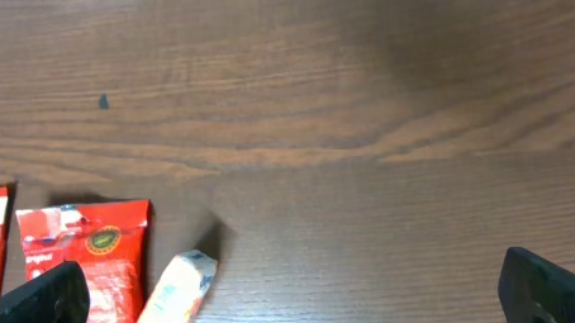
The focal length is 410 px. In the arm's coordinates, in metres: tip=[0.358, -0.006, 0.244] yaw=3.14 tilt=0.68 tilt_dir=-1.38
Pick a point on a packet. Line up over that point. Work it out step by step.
Packet: pixel (86, 233)
Going straight down, the gripper lands at: (333, 256)
Error right in the picture ≈ -0.205 m
Error up in the picture ≈ 0.017 m
Picture right, in the arm's axes = (cos(yaw), sin(yaw)) = (cos(3.14), sin(3.14)) = (-1.000, 0.002)
Picture up, in the arm's axes = (-sin(yaw), cos(yaw)) = (-0.002, -1.000)
Move = error right · picture right + error up · picture up = -0.205 · (-1.000, 0.002) + 0.017 · (-0.002, -1.000) = (0.205, -0.017) m
Target = tip + move = (0.358, -0.006) + (0.205, -0.017) = (0.563, -0.023) m
Length of the move = √(0.205² + (-0.017)²) = 0.206 m
Lined up already (within 0.02 m)? 0.206 ≥ 0.02, so no
